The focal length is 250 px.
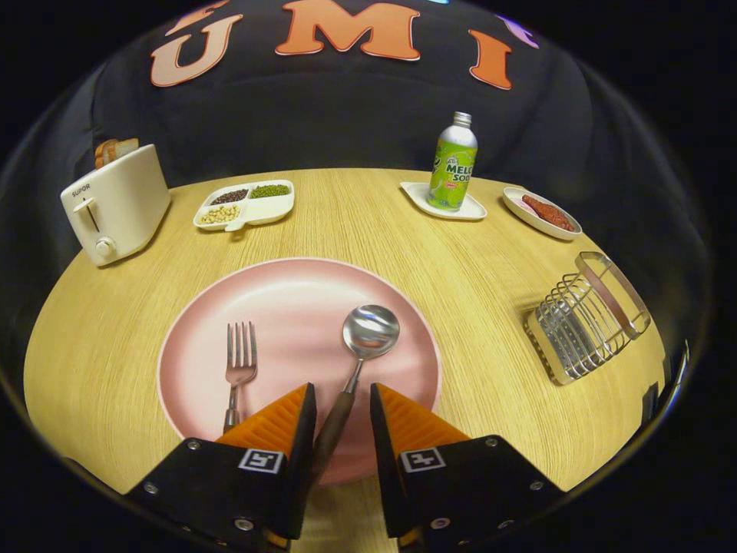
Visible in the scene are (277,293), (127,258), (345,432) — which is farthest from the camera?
(127,258)

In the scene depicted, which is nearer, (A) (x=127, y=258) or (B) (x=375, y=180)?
(A) (x=127, y=258)

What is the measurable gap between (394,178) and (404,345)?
0.430 meters

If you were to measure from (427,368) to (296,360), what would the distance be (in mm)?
95

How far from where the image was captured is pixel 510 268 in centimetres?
29.1

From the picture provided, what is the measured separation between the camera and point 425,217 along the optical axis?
366 mm

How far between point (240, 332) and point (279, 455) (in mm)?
141

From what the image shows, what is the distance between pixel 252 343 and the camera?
6.80 inches

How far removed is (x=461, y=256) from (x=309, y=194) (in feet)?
0.889

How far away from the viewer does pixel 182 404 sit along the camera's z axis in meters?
0.111

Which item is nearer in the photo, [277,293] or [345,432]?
[345,432]

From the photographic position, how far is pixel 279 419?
0.094 m

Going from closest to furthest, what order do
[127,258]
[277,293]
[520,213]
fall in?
[277,293], [127,258], [520,213]

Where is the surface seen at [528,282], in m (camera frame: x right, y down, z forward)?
(0.205, 0.006, 0.274)

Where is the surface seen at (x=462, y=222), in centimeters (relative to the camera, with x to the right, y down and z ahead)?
(14.9, -9.8, 36.9)

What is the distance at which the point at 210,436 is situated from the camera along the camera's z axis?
103 millimetres

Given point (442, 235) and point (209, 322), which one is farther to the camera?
point (442, 235)

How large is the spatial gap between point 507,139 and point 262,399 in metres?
0.877

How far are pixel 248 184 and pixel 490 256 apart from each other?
41.7 cm

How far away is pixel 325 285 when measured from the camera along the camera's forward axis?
0.736ft

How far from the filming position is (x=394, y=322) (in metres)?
0.191

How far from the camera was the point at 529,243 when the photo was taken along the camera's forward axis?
1.136 feet

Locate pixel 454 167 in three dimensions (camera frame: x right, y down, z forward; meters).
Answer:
(0.129, -0.183, 0.320)
